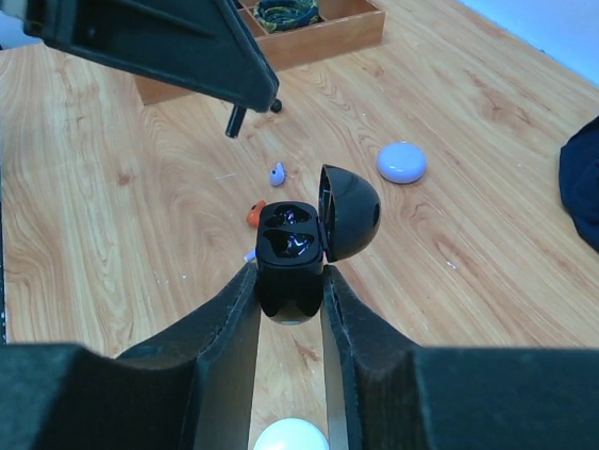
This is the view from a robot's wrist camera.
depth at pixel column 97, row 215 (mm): 400
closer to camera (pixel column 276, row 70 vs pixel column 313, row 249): pixel column 313, row 249
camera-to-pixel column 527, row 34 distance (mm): 626
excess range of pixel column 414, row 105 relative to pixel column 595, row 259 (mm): 144
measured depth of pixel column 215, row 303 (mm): 105
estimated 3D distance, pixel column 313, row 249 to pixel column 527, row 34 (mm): 686
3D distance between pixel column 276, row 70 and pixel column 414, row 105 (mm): 190
